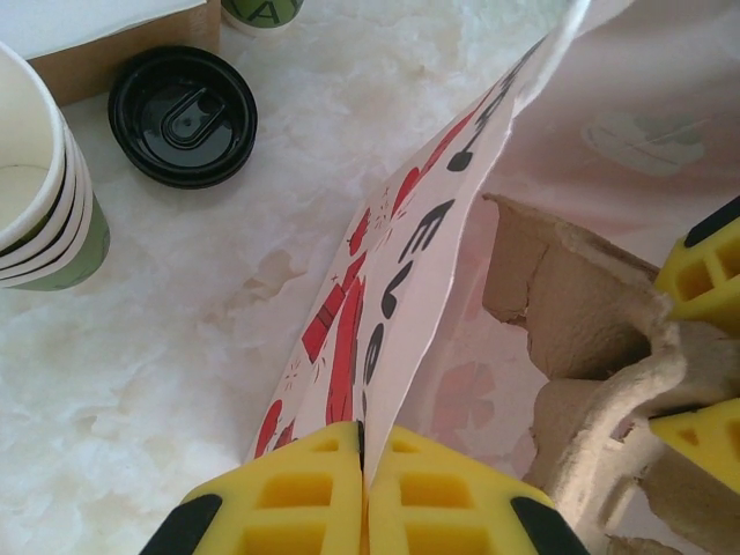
Question: is the black lid at <180, 106> thinner than 200 mm across
Answer in JSON.
Answer: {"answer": true}

Question: Where along the depth axis is the brown box at <94, 63>, counting from the camera, in mm? A rough figure will do. Answer in JSON.
Answer: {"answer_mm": 272}

